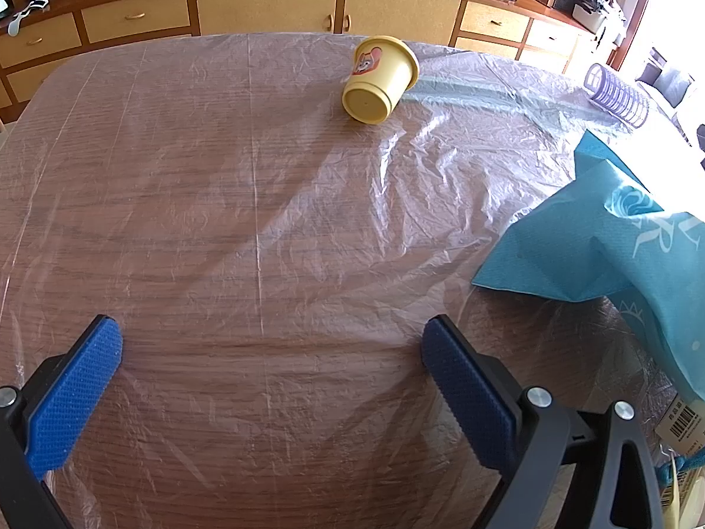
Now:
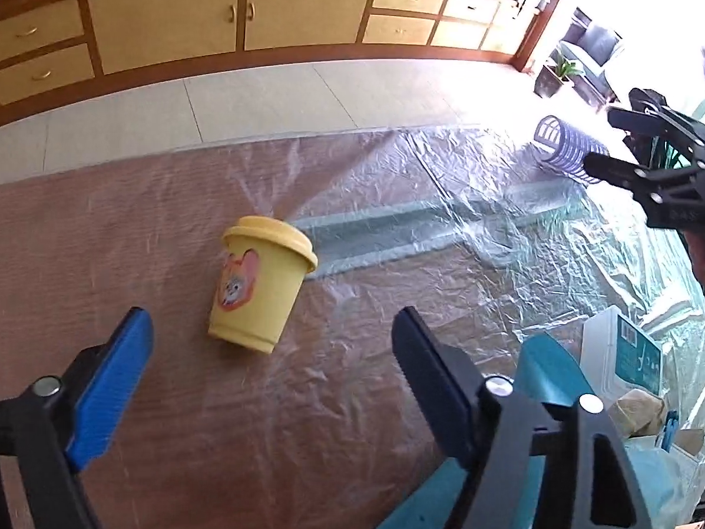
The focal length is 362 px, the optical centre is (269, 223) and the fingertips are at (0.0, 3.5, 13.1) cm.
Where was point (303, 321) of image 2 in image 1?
[408, 118]
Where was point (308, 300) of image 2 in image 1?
[411, 109]
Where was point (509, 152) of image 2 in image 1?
[562, 86]
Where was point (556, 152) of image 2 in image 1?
[599, 89]
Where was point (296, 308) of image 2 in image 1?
[402, 109]
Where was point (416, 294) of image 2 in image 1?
[491, 130]
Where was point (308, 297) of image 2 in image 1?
[411, 107]
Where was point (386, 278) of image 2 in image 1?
[468, 114]
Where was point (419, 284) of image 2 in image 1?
[493, 126]
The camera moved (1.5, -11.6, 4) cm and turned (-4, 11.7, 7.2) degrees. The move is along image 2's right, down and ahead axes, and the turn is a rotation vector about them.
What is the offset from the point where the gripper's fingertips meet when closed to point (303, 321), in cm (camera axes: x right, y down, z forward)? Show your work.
Same point in image 1: (408, 118)
Lens distortion: significant, but it mostly cancels in the depth
With the camera's turn undone = (408, 118) rotated by (4, -11.7, -7.2) degrees = (316, 84)
Parallax in y = 84 − 321 = -237 px
Pixels from centre = 84 − 223 = -139 px
Depth = (focal length × move down − pixels from centre × move ahead) / parallax = (362 × (-11.6) − (-139) × 4) / (-237) = (-4199.2 − (-556)) / (-237) = -3643.2 / (-237) = 15.4 cm
Right of the camera = (x − centre x) × depth / focal length = (303 − 269) × 15.4 / 362 = 1.4 cm
Down from the camera = (y − centre y) × depth / focal length = (321 − 223) × 15.4 / 362 = 4.2 cm
Offset = (right, down, depth) − fingertips = (1.4, 4.2, 15.4) − (0.0, 3.5, 13.1) = (1.4, 0.7, 2.3) cm
Would the fingertips close on that exact spot? no
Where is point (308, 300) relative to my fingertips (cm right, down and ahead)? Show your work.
Same point in image 1: (411, 109)
Lens distortion: significant, but it mostly cancels in the depth
With the camera's turn undone = (411, 109) rotated by (4, -11.7, -7.2) degrees = (317, 75)
Parallax in y = 75 − 300 = -225 px
Pixels from centre = 75 − 223 = -148 px
Depth = (focal length × move down − pixels from centre × move ahead) / parallax = (362 × (-11.6) − (-148) × 4) / (-225) = (-4199.2 − (-592)) / (-225) = -3607.2 / (-225) = 16.0 cm
Right of the camera = (x − centre x) × depth / focal length = (308 − 269) × 16.0 / 362 = 1.7 cm
Down from the camera = (y − centre y) × depth / focal length = (300 − 223) × 16.0 / 362 = 3.4 cm
Offset = (right, down, depth) − fingertips = (1.7, 3.4, 16.0) − (0.0, 3.5, 13.1) = (1.7, -0.1, 2.9) cm
Would the fingertips close on that exact spot? no
